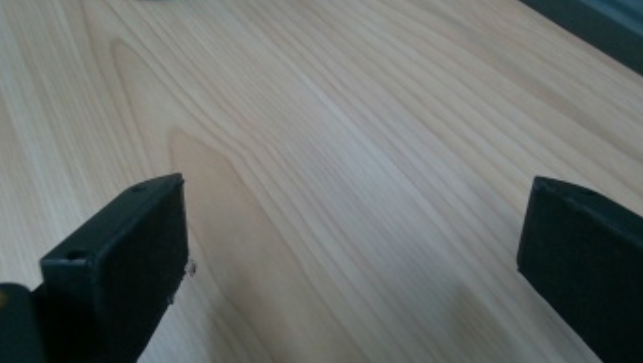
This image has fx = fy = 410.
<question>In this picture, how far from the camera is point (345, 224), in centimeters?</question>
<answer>Approx. 12.7 cm.</answer>
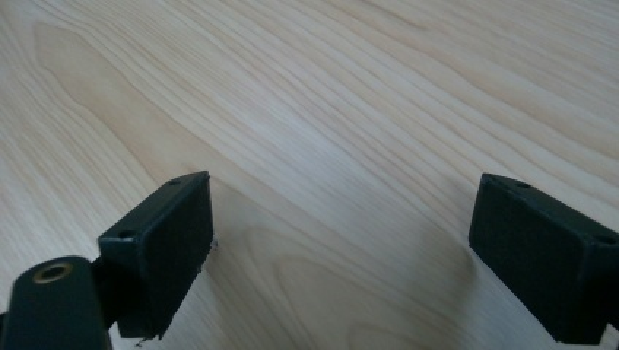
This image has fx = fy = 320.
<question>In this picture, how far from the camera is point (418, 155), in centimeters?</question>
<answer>Approx. 12.3 cm.</answer>
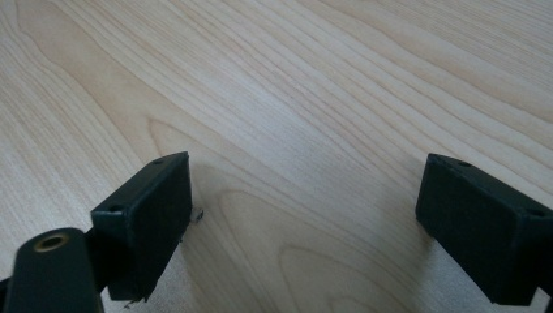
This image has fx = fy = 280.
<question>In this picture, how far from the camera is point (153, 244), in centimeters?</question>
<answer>Approx. 6.8 cm.</answer>
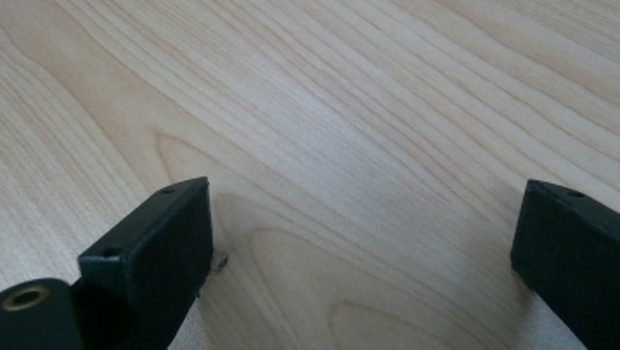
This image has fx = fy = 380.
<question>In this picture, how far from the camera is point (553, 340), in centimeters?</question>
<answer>Approx. 9.0 cm.</answer>
